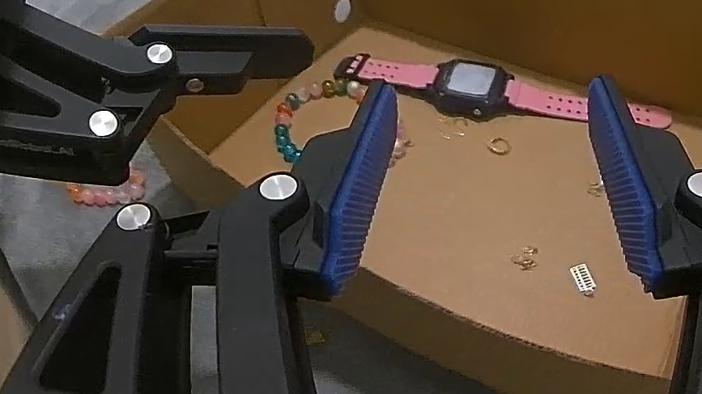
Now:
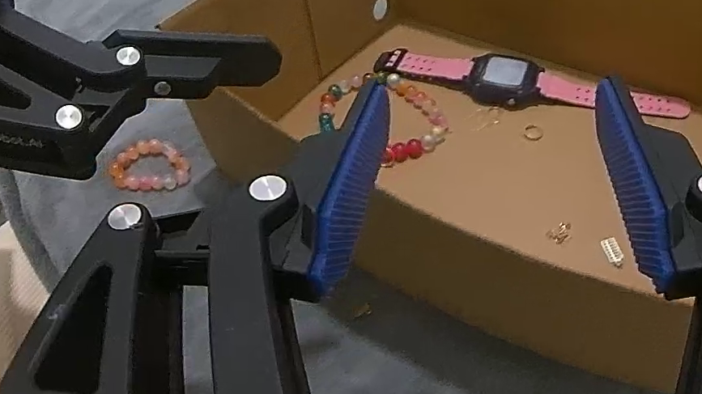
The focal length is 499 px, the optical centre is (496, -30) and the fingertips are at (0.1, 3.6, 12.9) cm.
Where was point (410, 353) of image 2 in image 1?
[362, 386]
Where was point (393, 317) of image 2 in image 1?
[344, 347]
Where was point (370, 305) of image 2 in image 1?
[323, 334]
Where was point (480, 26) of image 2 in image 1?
[447, 29]
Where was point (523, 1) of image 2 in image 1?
[491, 3]
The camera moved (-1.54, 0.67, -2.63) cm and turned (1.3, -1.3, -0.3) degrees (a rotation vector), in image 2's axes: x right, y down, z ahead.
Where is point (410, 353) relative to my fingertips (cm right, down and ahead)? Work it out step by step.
Same point in image 1: (362, 386)
Lens distortion: too large to triangulate
Depth ≈ 17.9 cm
Right of the camera ≈ -4.0 cm
Down from the camera ≈ 17.9 cm
Offset = (right, down, depth) - fingertips = (-4.0, 17.9, 17.9) - (0.1, 3.6, 12.9) = (-4.1, 14.3, 5.0) cm
Between the fingers? no
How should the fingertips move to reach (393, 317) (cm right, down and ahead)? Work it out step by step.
Same point in image 1: (344, 347)
Lens distortion: too large to triangulate
Depth ≈ 19.6 cm
Right of the camera ≈ -5.1 cm
Down from the camera ≈ 17.0 cm
Offset = (right, down, depth) - fingertips = (-5.1, 17.0, 19.6) - (0.1, 3.6, 12.9) = (-5.2, 13.4, 6.7) cm
Between the fingers? no
